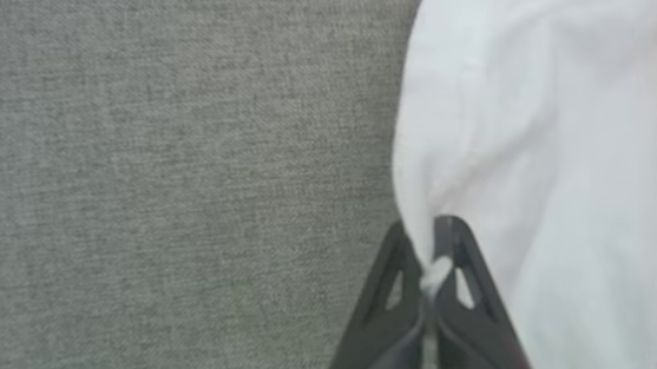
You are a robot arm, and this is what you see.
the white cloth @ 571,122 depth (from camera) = 14.1 cm
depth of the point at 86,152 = 14.1 cm
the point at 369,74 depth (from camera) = 14.6 cm
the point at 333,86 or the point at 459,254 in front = the point at 459,254
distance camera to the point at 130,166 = 14.1 cm
